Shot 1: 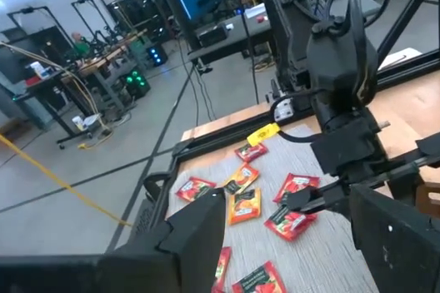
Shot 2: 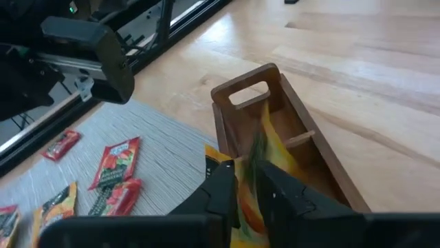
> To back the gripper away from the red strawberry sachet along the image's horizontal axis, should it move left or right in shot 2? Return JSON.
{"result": "right"}
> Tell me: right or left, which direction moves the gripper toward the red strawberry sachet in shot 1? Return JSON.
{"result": "right"}
